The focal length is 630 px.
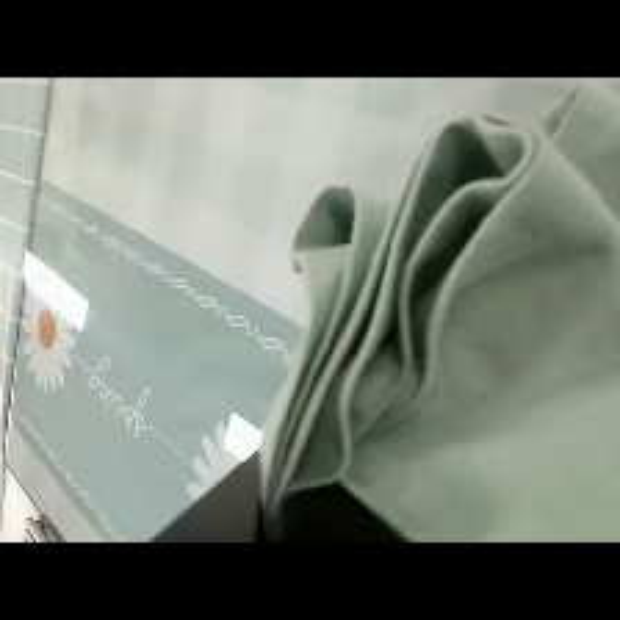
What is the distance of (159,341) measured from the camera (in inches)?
19.37

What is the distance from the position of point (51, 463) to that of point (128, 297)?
0.25 meters

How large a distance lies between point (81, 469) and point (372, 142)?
1.426 ft

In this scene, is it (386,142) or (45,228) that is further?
(45,228)

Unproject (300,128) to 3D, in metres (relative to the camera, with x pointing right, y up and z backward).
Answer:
(0.018, 0.123, -0.361)

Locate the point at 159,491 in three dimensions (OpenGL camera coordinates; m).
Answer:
(-0.088, -0.118, -0.507)

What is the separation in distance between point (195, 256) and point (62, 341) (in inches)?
9.73

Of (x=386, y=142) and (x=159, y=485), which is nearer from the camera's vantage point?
(x=386, y=142)

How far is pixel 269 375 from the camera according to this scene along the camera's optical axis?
395 mm

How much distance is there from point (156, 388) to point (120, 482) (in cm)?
11.1

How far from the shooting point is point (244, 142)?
398 millimetres

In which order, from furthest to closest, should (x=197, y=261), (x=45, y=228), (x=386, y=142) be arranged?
(x=45, y=228) → (x=197, y=261) → (x=386, y=142)

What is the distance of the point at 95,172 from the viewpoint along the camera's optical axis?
0.55 metres

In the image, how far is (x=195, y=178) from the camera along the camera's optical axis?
0.44m

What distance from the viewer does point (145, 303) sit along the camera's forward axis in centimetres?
50.3

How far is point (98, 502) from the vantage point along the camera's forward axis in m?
0.59

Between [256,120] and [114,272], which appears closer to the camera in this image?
[256,120]

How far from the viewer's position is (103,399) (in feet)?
1.87

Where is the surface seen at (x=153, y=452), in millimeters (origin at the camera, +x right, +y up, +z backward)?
(-93, -87, -510)

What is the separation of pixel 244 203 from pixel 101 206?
19.8cm

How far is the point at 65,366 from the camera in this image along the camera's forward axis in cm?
63.0

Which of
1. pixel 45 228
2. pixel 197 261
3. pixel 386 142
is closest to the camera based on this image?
pixel 386 142

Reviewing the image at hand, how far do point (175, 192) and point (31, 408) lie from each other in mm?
361
